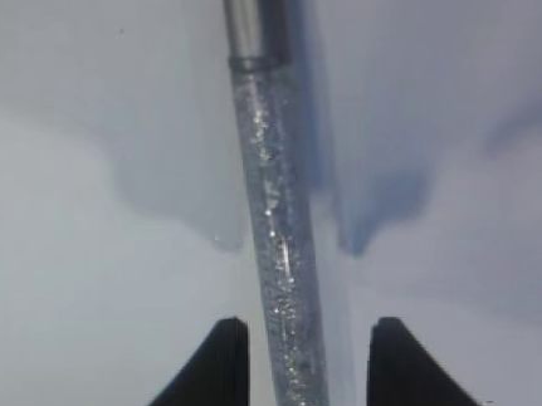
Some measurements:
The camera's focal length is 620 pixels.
What is the up/down distance the TCP must travel in the tool frame to align with the glitter glue tube @ 277,244 (millimetres)?
12 millimetres up.
How far forward along the approach axis does the glitter glue tube @ 277,244 sit relative to the gripper's fingertips (millimetres)?
Around 28 millimetres.
how much left or right till im lined up with the glitter glue tube @ 277,244
Report lengths in millimetres.
7 millimetres left.
